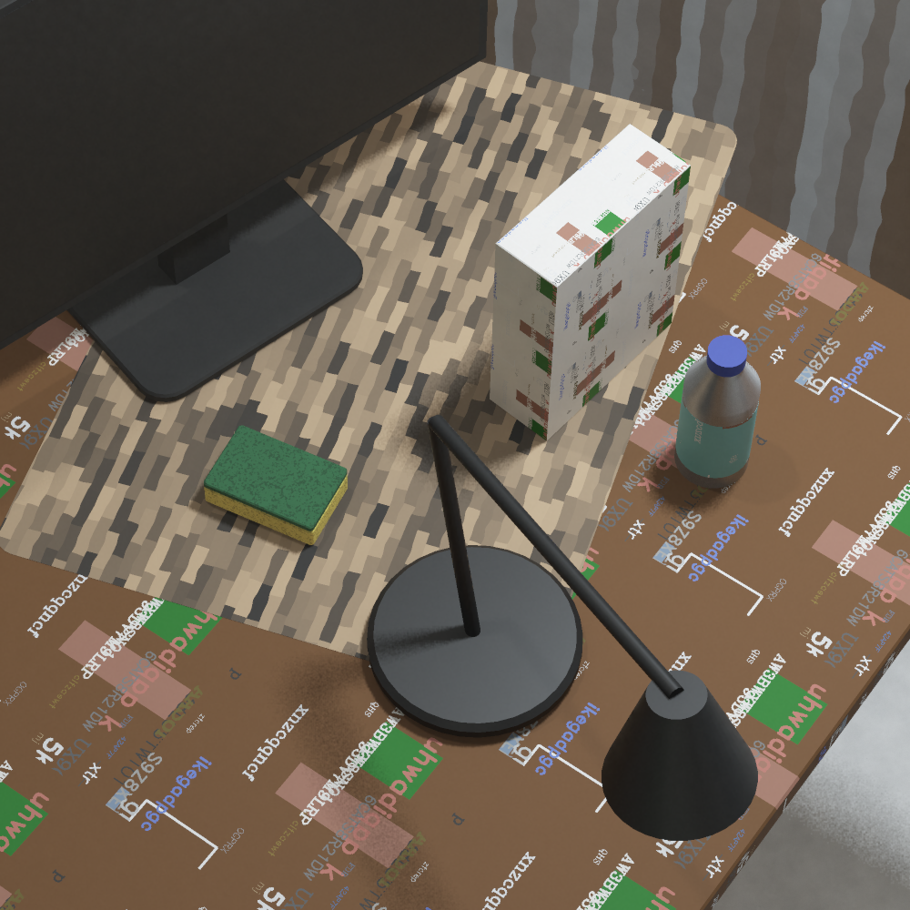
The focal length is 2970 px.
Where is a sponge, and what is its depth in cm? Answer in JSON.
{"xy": [276, 484], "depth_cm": 231.9}
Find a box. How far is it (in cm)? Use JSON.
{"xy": [587, 280], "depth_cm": 224.4}
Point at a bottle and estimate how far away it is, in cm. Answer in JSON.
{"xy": [717, 415], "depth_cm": 227.0}
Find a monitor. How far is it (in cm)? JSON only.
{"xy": [194, 164], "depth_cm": 232.5}
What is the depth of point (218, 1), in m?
2.20
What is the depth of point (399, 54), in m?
2.41
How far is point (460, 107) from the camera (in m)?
2.57
